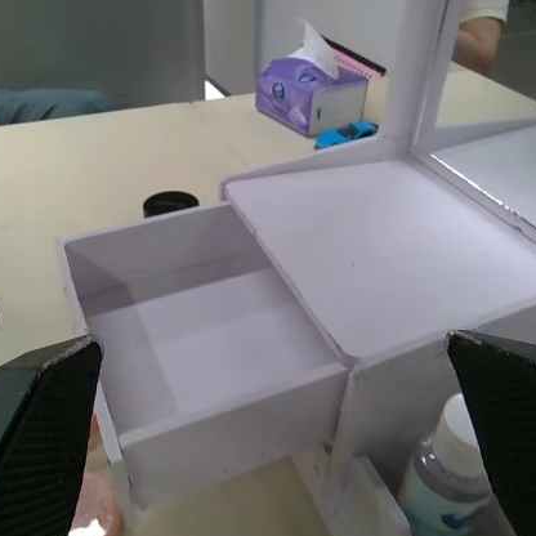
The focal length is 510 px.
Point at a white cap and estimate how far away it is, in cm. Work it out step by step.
Position in the image: (455, 443)
Opposite edges: (443, 408), (465, 476)
Apparent size = sqrt((465 - 443)**2 + (476 - 408)**2) = 71 px
Real size ~ 2.5 cm
Depth = focal length * real size / apparent size = 510 * 2.5 / 71 = 18.0 cm
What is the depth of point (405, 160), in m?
0.326
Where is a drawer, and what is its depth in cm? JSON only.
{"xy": [223, 382], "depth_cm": 24.0}
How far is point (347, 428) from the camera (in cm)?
21.1
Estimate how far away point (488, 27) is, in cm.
88.6
